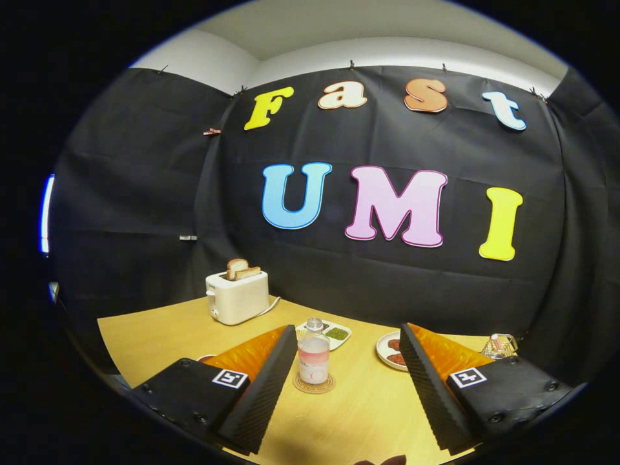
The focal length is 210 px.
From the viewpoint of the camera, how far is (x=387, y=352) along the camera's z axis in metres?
0.419

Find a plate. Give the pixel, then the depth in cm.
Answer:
[388, 351], 42.5 cm

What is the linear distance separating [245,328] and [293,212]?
1.708 ft

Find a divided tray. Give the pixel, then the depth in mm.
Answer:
(336, 332), 516 mm

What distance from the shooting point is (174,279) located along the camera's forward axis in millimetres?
1017

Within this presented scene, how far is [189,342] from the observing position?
457 millimetres

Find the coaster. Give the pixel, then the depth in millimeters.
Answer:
(312, 383), 308 millimeters

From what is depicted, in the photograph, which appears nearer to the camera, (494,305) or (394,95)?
(494,305)

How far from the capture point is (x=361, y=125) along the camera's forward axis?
0.721m

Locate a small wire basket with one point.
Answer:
(499, 345)

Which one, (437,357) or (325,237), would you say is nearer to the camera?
(437,357)

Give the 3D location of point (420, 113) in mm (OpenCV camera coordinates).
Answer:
(392, -542, 617)

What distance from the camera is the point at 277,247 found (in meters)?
0.875

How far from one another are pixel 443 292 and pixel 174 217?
1.342 metres

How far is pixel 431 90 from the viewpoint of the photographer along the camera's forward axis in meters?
0.590

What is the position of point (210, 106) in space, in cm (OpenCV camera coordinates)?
(-72.2, -94.4, 104.7)

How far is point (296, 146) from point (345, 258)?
57.6 centimetres

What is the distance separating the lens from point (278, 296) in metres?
0.871

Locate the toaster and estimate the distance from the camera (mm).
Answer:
(237, 296), 594 mm

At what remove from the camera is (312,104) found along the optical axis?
0.836 meters

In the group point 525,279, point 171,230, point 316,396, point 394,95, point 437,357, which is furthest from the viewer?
point 171,230

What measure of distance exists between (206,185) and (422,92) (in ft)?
3.999
